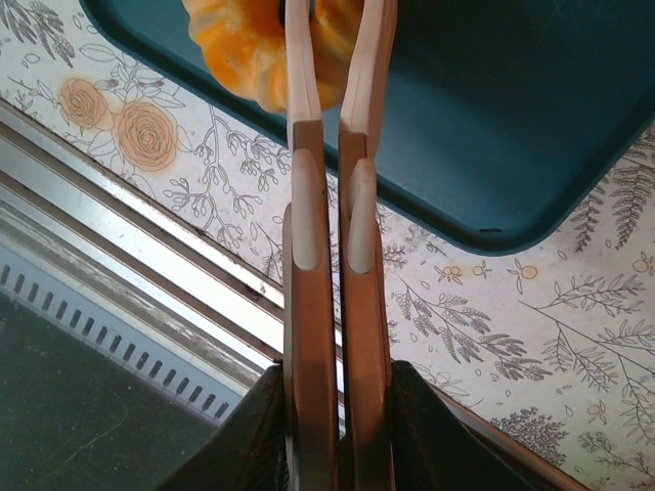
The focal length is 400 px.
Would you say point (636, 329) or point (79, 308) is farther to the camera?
point (79, 308)

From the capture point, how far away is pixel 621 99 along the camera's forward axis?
18.0 centimetres

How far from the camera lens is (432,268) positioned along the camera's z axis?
9.02 inches

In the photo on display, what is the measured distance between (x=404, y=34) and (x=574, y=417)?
0.819 feet

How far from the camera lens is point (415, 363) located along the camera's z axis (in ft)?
0.835

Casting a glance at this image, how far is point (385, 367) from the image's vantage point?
8.1 cm

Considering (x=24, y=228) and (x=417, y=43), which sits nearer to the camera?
(x=417, y=43)

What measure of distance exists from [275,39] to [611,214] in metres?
0.184

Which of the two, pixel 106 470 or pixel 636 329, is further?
pixel 106 470

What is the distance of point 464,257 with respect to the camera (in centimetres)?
22.3

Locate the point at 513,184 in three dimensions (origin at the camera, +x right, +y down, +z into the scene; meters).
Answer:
(0.093, -0.033, 0.201)

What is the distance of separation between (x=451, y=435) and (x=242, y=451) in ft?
0.103

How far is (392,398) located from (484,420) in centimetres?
22.2

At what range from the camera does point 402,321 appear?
245 mm

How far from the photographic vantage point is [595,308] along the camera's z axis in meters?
0.223

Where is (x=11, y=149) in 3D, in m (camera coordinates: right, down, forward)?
(-0.193, -0.060, 0.239)

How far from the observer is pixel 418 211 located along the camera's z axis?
21.1 centimetres
